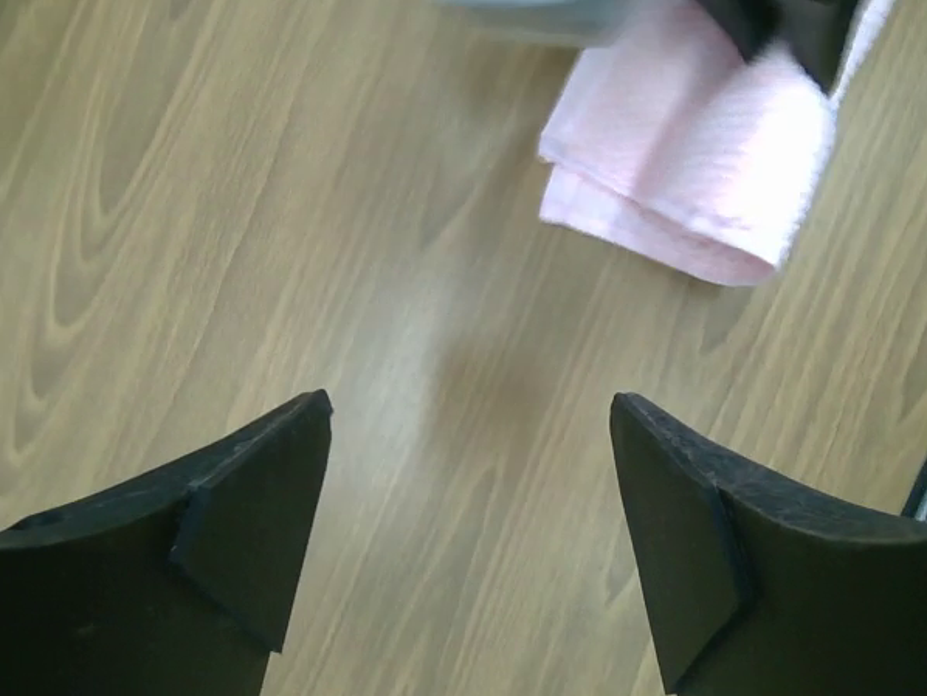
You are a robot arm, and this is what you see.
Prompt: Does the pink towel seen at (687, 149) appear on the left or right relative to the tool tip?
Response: Right.

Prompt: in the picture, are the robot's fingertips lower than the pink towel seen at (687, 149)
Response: Yes.

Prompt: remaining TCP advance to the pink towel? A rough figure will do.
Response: Approx. 5 in.

